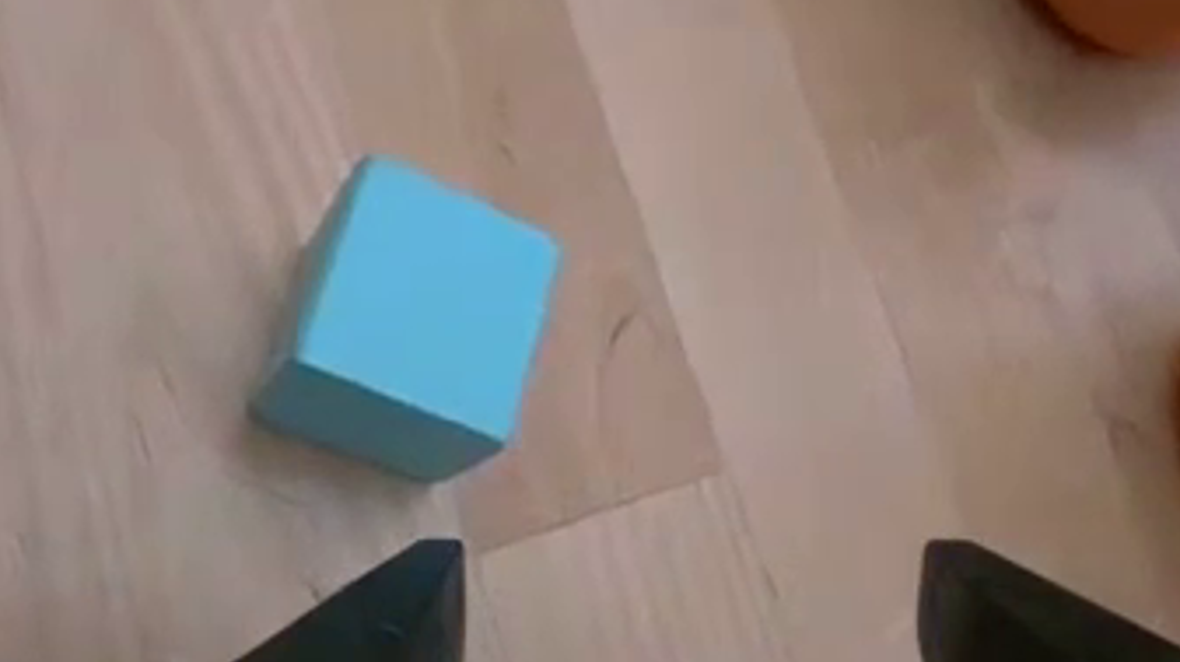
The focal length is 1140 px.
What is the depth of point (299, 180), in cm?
17.1
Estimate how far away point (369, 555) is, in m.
0.161
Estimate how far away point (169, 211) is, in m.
0.162
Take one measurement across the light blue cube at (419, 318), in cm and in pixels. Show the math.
True size ≈ 4.0 cm
Edge pixels: (367, 462), (466, 192)
Apparent size = √((466 - 367)² + (462 - 192)²) = 288 px
